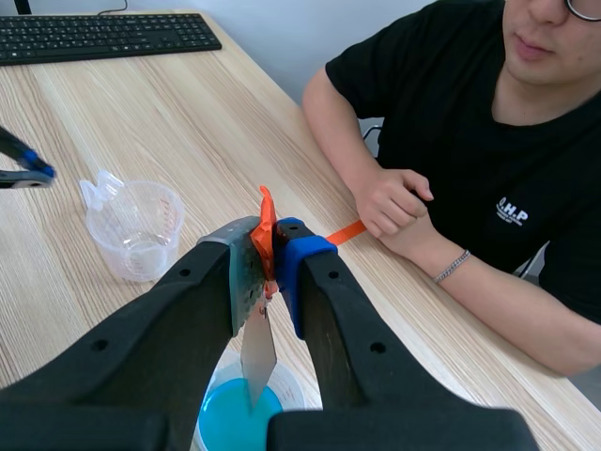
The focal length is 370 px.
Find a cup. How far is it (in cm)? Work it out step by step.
Position in the image: (134, 218)
Opposite edges: (120, 276), (134, 181)
Apparent span = √((134 − 120)² + (276 − 181)²) = 96 px
True span ≈ 10.6 cm
Depth = focal length × true span ÷ apparent span = 370 × 10.6 ÷ 96 = 40.9 cm
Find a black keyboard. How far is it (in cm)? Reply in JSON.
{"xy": [32, 39], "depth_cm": 60.0}
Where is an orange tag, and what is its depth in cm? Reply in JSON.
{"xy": [261, 237], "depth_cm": 11.7}
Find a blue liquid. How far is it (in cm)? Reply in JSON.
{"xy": [230, 427], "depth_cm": 34.7}
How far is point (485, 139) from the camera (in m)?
0.526
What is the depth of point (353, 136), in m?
0.610
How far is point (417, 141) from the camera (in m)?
0.600
